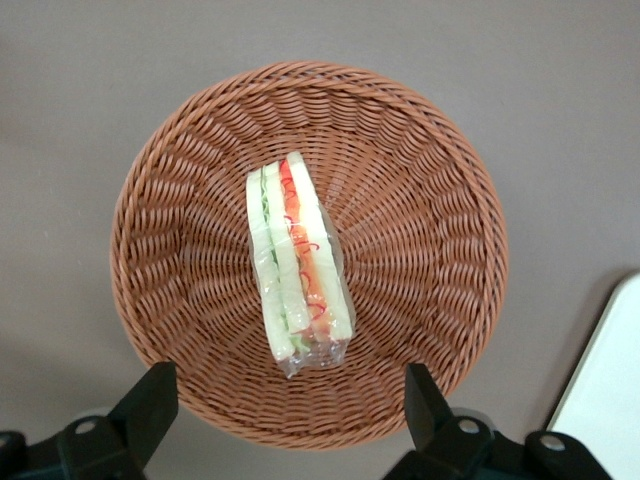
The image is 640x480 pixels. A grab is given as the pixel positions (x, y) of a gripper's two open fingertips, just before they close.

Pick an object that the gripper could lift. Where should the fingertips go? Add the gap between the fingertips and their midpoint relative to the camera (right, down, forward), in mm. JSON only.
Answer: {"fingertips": [[249, 310], [359, 266]], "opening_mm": 74, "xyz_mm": [-12, 27, 240]}

